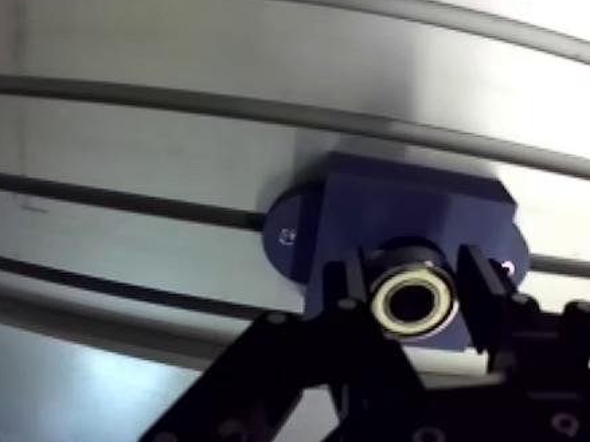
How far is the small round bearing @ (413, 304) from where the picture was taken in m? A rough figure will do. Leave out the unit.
0.18
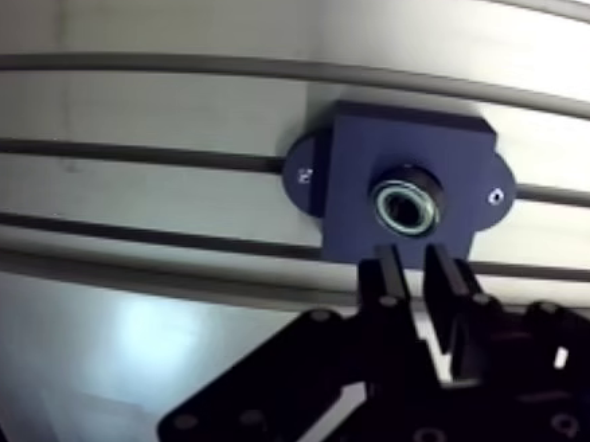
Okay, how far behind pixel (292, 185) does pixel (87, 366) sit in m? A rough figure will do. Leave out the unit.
0.07
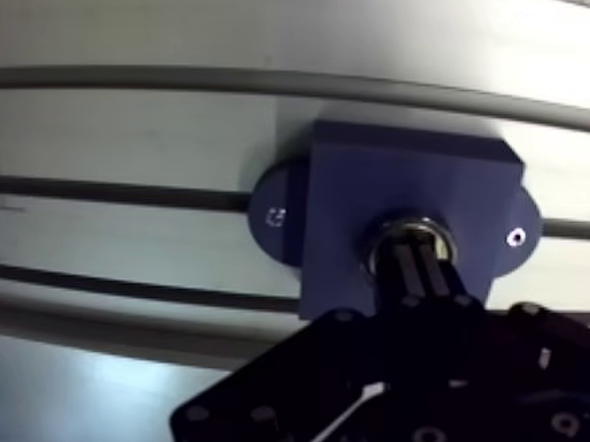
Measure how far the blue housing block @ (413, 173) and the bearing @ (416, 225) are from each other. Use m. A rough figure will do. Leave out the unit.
0.02
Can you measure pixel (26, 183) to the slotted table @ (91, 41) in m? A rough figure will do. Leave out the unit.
0.08
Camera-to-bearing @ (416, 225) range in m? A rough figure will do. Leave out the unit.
0.17
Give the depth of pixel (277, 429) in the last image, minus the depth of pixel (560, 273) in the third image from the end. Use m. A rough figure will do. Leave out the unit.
-0.12
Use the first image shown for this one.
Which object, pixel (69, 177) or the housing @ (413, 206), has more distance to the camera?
pixel (69, 177)
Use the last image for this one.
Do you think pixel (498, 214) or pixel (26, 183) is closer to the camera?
pixel (498, 214)
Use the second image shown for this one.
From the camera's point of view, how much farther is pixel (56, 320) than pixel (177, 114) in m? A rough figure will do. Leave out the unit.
0.06
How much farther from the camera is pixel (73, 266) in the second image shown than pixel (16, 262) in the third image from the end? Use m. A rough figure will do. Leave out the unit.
0.05
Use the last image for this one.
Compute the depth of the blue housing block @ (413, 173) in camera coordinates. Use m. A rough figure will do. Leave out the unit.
0.17
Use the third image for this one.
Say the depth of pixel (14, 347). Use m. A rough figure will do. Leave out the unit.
0.24
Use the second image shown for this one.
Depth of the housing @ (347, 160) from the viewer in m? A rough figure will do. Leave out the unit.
0.23
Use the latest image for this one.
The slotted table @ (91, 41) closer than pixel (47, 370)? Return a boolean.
True
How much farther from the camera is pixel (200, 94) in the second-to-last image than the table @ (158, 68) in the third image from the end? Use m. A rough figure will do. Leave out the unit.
0.05
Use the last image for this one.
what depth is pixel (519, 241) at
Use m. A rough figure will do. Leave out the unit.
0.20
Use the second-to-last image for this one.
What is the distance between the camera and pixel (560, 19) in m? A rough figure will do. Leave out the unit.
0.21
